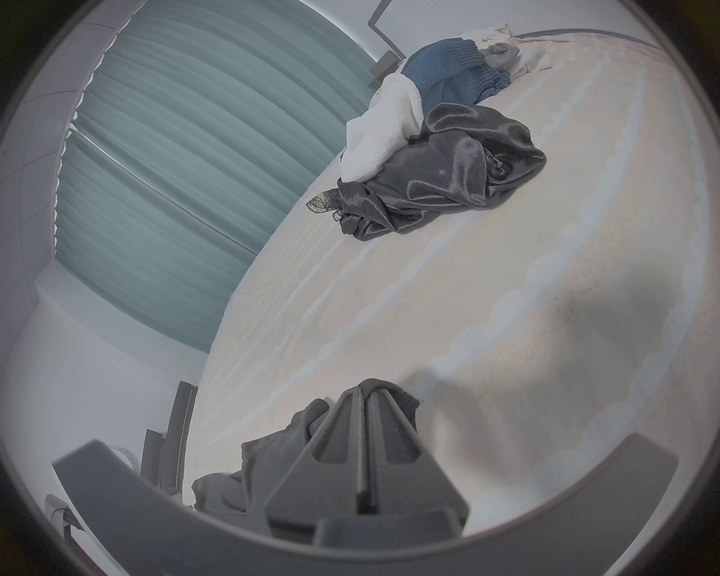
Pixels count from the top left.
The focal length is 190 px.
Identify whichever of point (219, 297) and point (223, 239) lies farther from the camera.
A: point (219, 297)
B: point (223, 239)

A

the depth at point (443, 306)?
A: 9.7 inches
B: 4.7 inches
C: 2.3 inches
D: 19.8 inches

B

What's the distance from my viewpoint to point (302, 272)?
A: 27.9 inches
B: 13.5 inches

B

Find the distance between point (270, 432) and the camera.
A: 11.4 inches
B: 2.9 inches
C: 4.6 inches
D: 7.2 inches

D

